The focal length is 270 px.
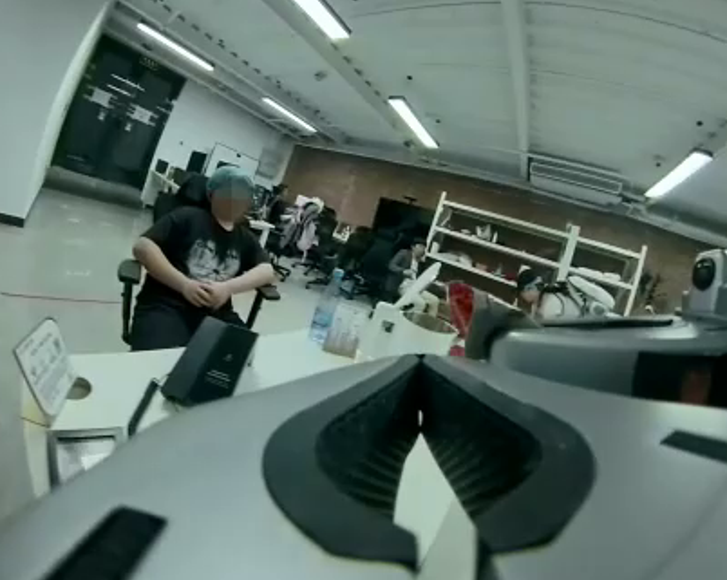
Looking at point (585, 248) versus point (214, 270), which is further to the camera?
point (585, 248)

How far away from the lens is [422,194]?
4380 mm

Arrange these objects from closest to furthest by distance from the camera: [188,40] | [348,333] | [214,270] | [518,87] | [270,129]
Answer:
[348,333]
[214,270]
[518,87]
[188,40]
[270,129]

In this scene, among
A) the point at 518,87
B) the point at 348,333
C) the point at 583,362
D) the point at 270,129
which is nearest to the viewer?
the point at 583,362

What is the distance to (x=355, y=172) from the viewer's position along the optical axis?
16.145 ft

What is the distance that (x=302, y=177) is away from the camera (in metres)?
5.557

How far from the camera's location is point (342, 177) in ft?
16.493

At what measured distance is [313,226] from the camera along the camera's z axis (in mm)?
3864

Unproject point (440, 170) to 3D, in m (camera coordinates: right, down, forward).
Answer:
(1.279, -2.018, 4.192)

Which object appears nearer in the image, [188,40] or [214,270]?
[214,270]

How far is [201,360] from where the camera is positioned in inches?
19.41

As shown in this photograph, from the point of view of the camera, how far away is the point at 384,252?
3.853m

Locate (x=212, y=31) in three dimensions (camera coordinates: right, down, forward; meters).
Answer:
(-2.220, -3.186, 2.455)

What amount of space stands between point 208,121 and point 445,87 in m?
4.214

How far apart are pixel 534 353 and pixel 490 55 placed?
8.659 feet

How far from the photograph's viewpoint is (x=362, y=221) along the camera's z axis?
478.1 centimetres

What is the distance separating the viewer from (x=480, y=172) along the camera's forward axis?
3.835 m

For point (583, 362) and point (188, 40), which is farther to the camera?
point (188, 40)

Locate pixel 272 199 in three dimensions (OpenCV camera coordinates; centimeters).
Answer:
(-172.8, -160.0, 484.4)

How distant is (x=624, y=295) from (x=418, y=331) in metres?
3.933

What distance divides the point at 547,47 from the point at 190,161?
472.3 centimetres

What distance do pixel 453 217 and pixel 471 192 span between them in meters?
0.527

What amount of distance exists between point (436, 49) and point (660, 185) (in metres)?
2.699
